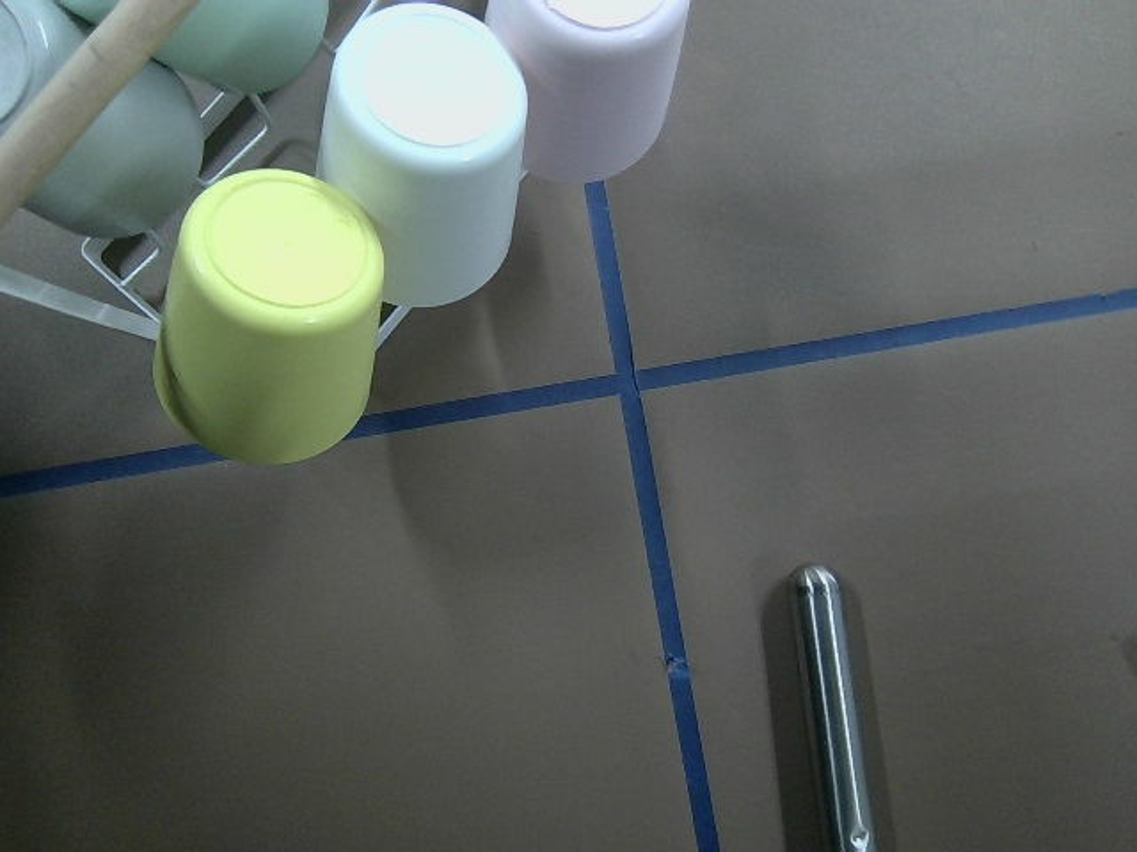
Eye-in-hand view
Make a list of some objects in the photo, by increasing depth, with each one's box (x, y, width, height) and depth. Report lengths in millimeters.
1. wooden stick: [0, 0, 199, 227]; 220 mm
2. white cup: [318, 4, 208, 303]; 236 mm
3. yellow cup: [153, 169, 231, 296]; 237 mm
4. white cup: [487, 0, 202, 183]; 254 mm
5. white cup: [0, 0, 204, 238]; 289 mm
6. white cup: [60, 0, 269, 92]; 289 mm
7. metal rod: [792, 564, 86, 288]; 368 mm
8. metal rod: [80, 231, 83, 92]; 383 mm
9. metal rod: [197, 92, 77, 96]; 384 mm
10. white wire rack: [0, 0, 410, 348]; 385 mm

